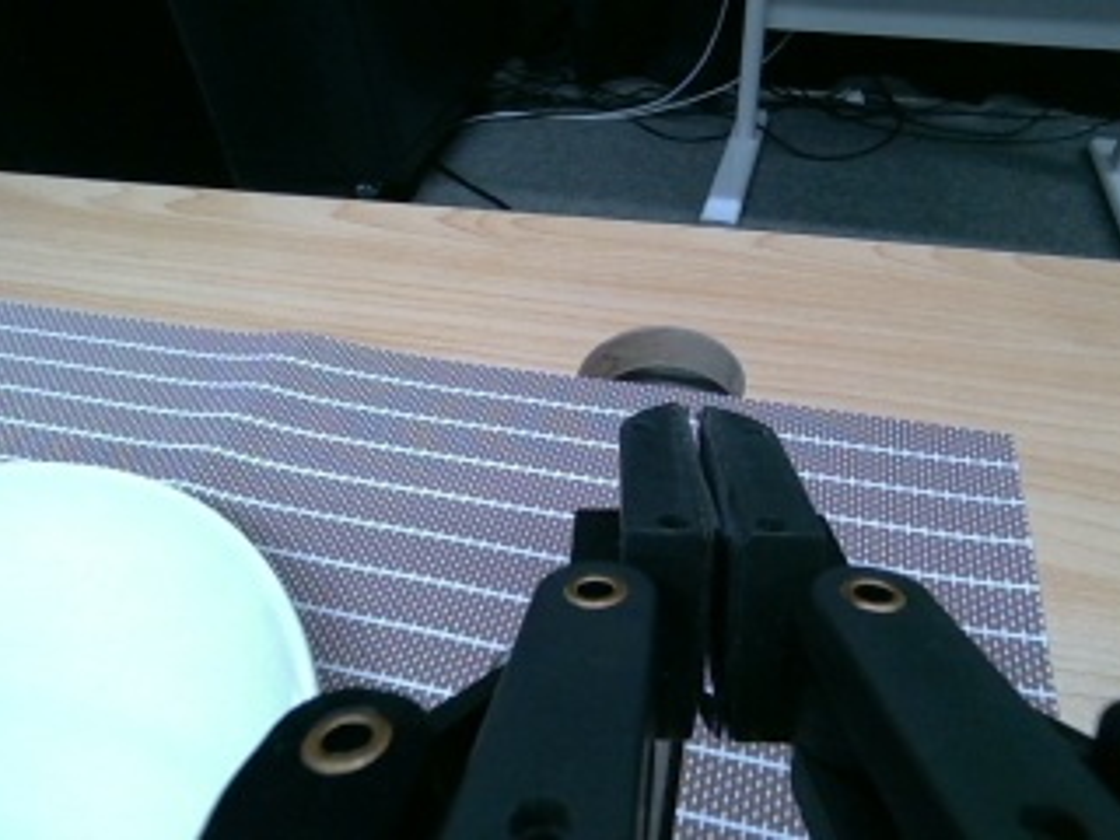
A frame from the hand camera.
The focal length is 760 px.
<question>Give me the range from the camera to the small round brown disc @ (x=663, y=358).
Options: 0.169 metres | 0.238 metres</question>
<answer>0.238 metres</answer>
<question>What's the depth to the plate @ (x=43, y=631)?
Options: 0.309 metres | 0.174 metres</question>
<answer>0.174 metres</answer>
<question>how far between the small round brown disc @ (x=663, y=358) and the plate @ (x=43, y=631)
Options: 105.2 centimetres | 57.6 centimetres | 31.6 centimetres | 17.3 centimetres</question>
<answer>17.3 centimetres</answer>
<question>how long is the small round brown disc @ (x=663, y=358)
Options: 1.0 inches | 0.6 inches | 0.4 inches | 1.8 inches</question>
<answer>1.8 inches</answer>
